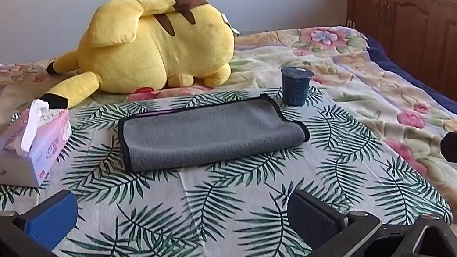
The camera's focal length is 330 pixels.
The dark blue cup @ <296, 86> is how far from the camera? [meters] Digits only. 0.615
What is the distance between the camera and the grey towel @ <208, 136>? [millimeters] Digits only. 527
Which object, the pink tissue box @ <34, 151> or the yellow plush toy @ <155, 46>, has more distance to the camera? yellow plush toy
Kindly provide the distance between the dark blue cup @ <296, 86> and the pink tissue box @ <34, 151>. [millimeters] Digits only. 483
